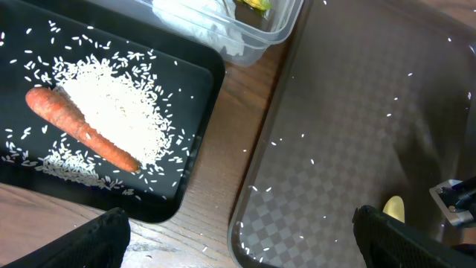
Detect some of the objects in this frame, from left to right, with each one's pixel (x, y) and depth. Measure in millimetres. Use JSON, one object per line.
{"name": "orange carrot", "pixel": [49, 105], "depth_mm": 236}
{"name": "black baking tray", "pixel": [73, 30], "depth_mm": 267}
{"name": "white rice pile", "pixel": [122, 109], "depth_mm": 268}
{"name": "white paper towel", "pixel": [184, 17], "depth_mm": 230}
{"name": "clear plastic container", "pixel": [242, 40], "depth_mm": 226}
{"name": "black baking tray", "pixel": [371, 102], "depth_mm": 321}

